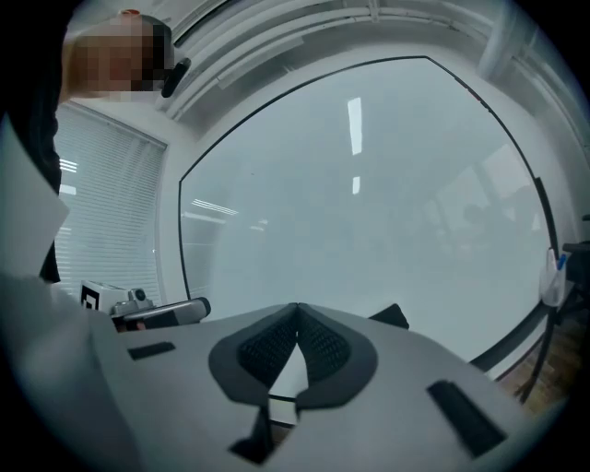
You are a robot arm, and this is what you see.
- the spot at pixel (353, 282) / the spot at pixel (418, 174) distance (centimeters): 25.0
- depth to the spot at pixel (359, 245) (centimeters): 24.6
- deeper of the spot at pixel (296, 359) and the spot at pixel (418, 174): spot at pixel (296, 359)
- the spot at pixel (285, 156) minus the spot at pixel (353, 282) depth (centimeters): 7.9
- the spot at pixel (296, 359) → the spot at pixel (413, 269) length (centimeters): 32.1
